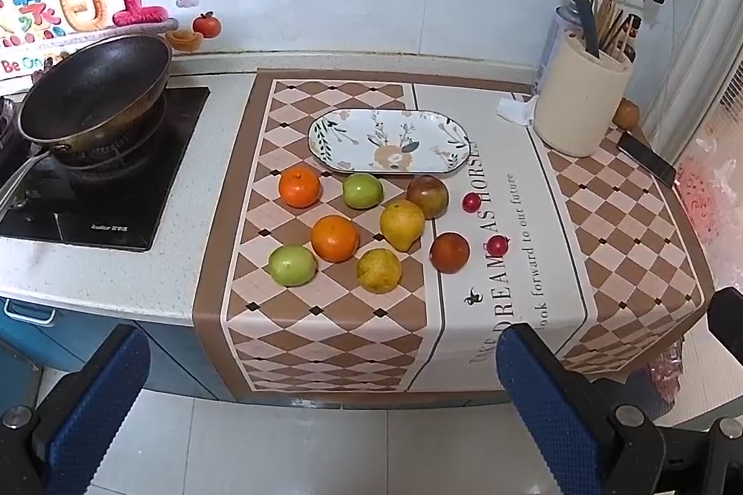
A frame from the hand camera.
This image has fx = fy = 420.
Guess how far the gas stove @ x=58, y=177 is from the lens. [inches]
approximately 26.9 in
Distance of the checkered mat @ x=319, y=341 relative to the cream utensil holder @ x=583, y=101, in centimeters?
approximately 59.1 cm
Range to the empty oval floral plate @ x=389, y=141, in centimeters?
approximately 71.6 cm
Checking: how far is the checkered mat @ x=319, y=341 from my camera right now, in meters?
approximately 0.540 m
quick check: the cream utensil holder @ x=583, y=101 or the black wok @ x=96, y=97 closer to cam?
the cream utensil holder
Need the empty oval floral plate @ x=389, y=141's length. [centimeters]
approximately 28.4 cm
